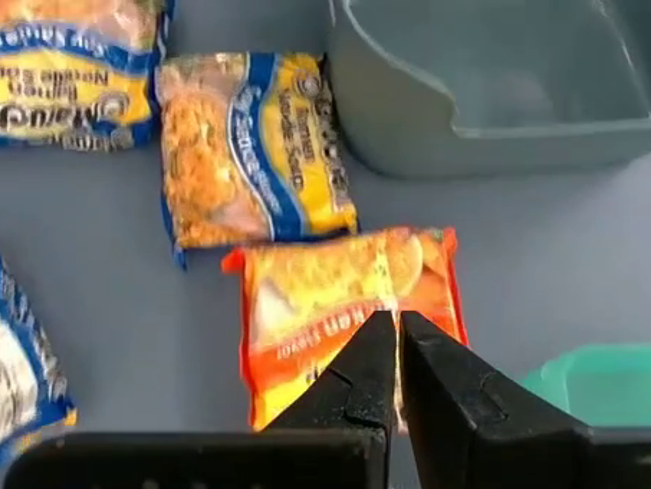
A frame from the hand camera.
Suppose you stand behind the camera facing the same way. Which shoulder, right or left, is the yellow-and-blue packet @ <45, 64> closer to?
Answer:
left
Which half of the picture (right or left) would you mask so that the yellow-and-blue packet @ <45, 64> stays visible?
Answer:
right
